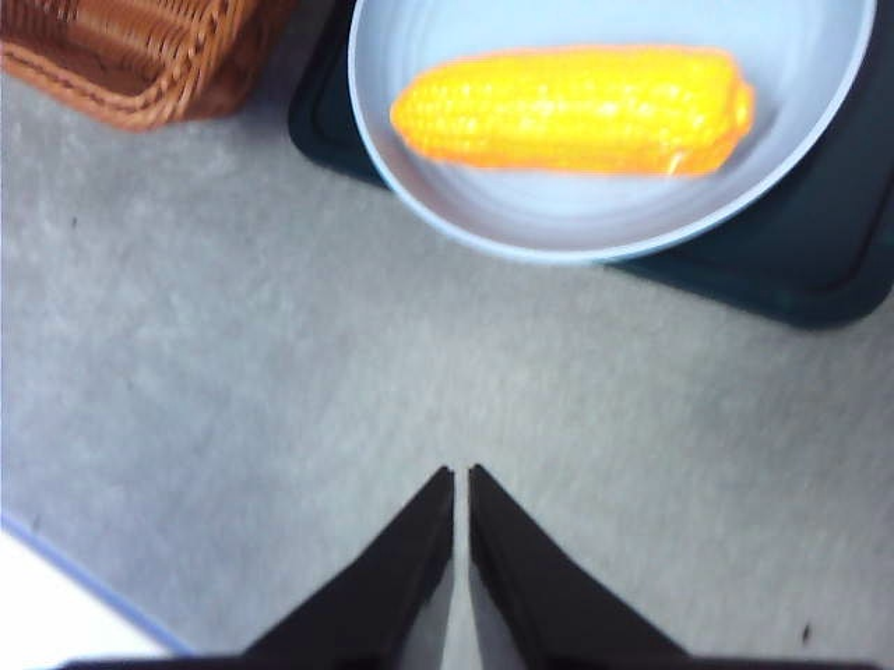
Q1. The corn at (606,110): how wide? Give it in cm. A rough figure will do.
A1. ~4cm.

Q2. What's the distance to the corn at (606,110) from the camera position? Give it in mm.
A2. ~217mm.

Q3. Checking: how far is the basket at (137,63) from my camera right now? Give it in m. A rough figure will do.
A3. ~0.34m.

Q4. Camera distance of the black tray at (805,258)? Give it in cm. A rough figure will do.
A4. ~23cm.

